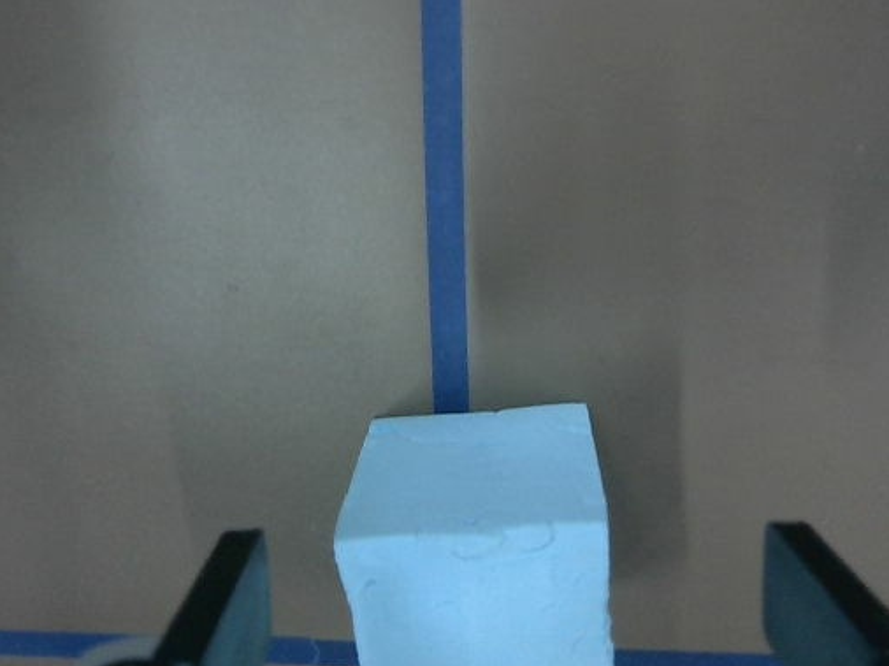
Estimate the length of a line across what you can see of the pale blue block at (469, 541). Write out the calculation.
Real size ≈ 6.1 cm
Endpoints: (336, 547), (606, 536)
Size in the image = √((606 − 336)² + (547 − 536)²) = 270 px
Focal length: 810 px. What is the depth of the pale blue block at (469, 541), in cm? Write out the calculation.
Distance = focal length × real size / size in the image = 810 × 6.1 / 270 = 18.3 cm
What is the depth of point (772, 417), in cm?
22.6
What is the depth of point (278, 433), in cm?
23.9
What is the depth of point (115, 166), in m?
0.222
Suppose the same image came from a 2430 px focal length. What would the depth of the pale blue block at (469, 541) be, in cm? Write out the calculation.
Distance = focal length × real size / size in the image = 2430 × 6.1 / 270 = 54.9 cm
